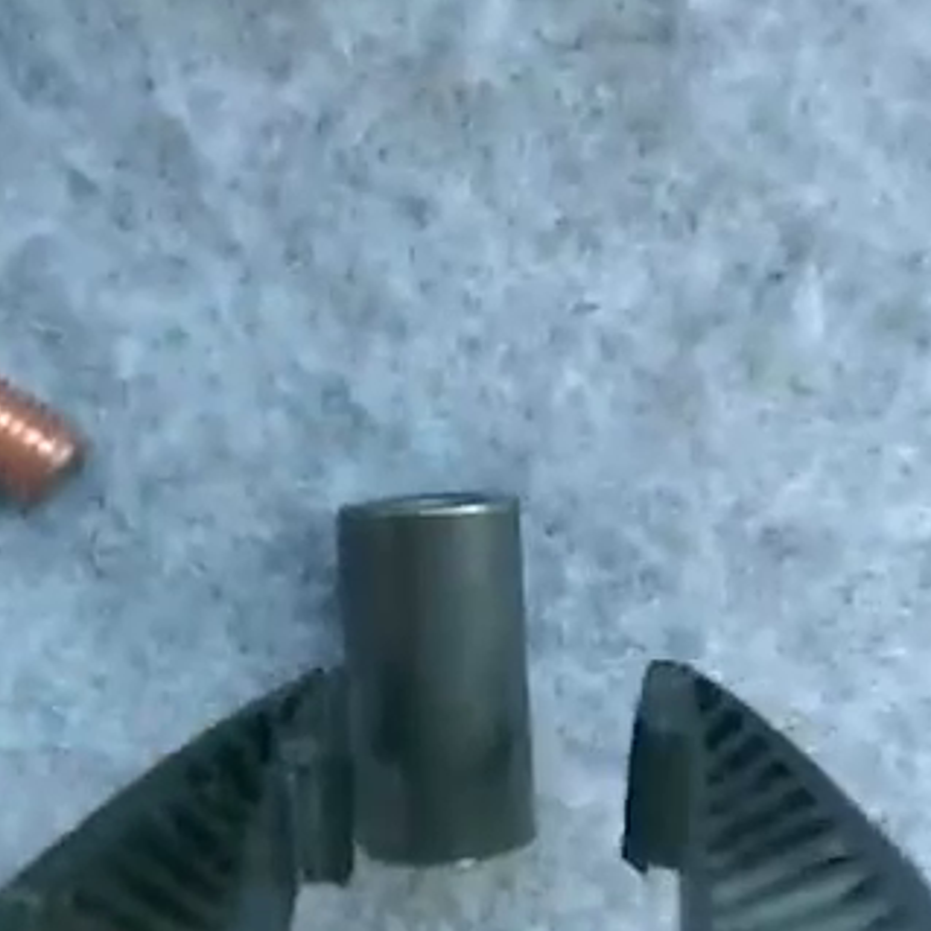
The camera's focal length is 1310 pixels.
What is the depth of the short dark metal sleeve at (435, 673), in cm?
11.8
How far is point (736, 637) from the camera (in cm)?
14.2
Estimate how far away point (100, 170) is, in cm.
13.8
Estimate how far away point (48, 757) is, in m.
0.14
